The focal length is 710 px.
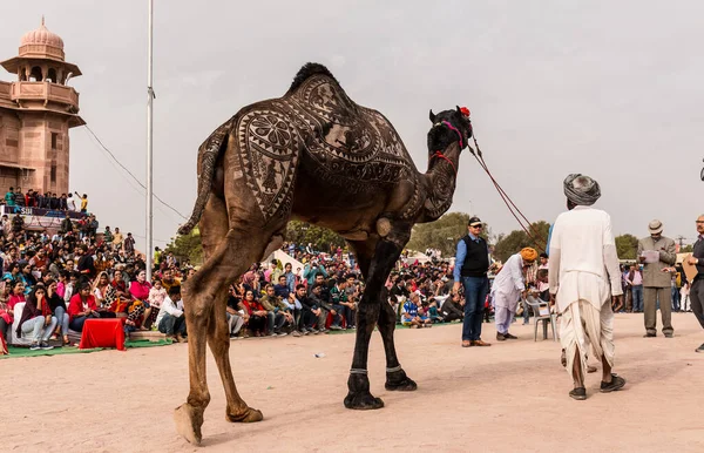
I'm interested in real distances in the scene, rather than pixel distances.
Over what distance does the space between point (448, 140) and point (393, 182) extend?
1.58 meters

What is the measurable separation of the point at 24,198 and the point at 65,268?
19733 mm

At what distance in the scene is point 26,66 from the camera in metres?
49.2

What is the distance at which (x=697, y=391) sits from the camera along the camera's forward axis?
686cm

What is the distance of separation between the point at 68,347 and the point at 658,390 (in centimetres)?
1083

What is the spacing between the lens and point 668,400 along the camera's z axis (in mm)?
6375

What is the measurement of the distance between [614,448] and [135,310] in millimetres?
13044

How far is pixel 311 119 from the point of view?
5926 mm

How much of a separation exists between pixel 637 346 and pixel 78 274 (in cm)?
1236

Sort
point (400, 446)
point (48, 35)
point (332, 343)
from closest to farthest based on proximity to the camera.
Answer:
point (400, 446), point (332, 343), point (48, 35)

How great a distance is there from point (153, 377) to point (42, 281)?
781 cm

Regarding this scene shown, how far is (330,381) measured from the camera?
7930 millimetres

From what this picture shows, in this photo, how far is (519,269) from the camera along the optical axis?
1456 cm

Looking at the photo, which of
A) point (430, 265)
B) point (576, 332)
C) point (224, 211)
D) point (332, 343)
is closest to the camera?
point (224, 211)

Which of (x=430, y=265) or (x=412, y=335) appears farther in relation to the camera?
(x=430, y=265)

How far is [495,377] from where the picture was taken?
7898 mm

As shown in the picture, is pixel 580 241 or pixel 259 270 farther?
pixel 259 270

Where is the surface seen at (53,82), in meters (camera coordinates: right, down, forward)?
(-21.06, -10.14, 49.94)

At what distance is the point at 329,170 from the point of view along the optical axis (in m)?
5.92

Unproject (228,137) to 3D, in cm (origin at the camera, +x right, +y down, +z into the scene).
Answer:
(-98, -70, 558)

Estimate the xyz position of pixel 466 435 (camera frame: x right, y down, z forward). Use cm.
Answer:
(80, 146, 493)

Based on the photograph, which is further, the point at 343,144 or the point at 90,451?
the point at 343,144

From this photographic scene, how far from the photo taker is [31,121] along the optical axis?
47562 millimetres
